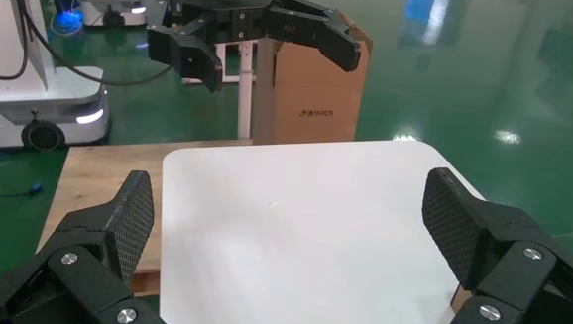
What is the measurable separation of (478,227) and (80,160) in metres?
1.745

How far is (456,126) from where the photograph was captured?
7.425 ft

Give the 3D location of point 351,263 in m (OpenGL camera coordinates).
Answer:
(0.095, -0.150, -0.648)

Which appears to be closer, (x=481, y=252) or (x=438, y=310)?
(x=481, y=252)

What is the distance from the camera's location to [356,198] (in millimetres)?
772

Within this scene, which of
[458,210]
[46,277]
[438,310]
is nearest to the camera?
[46,277]

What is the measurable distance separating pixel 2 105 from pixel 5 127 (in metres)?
0.127

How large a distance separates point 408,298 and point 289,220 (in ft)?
0.725

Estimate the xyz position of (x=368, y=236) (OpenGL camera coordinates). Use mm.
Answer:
(129, -118, -698)

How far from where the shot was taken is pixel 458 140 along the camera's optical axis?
215.4cm

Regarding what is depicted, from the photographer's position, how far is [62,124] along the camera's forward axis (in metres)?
1.877

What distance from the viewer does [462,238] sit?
0.412 ft

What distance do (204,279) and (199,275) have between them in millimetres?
11

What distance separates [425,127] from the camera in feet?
7.342

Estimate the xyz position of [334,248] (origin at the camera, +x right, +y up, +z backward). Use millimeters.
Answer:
(73, -133, -673)

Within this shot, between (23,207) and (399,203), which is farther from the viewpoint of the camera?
(23,207)

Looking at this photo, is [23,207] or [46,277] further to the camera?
[23,207]

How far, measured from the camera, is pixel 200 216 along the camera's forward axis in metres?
0.716

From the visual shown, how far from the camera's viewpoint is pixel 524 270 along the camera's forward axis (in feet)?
0.311

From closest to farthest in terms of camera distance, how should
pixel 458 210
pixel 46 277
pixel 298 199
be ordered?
pixel 46 277 < pixel 458 210 < pixel 298 199

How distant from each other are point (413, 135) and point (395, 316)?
1708 millimetres

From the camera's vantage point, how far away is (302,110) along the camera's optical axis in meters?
1.376

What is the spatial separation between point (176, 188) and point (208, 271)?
0.695 ft
